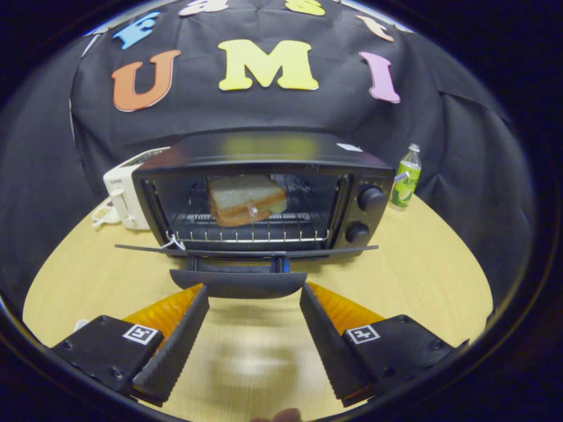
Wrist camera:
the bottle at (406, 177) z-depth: 351 millimetres
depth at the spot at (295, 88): 522 millimetres
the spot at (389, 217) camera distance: 415 millimetres
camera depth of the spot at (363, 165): 205 millimetres
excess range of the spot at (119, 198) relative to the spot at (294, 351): 116 millimetres
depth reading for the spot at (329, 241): 274 millimetres
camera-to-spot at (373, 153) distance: 678 millimetres
